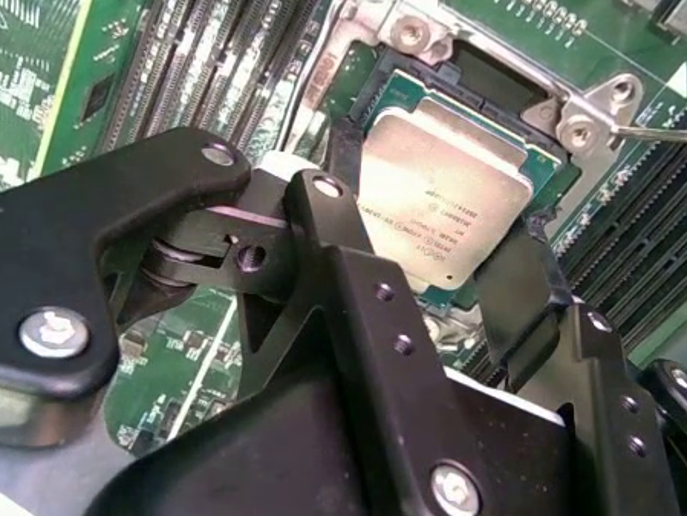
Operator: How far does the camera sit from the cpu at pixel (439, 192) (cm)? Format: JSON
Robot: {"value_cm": 14.5}
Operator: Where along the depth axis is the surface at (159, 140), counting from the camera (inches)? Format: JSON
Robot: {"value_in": 4.0}
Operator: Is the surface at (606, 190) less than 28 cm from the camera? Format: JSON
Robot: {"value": true}
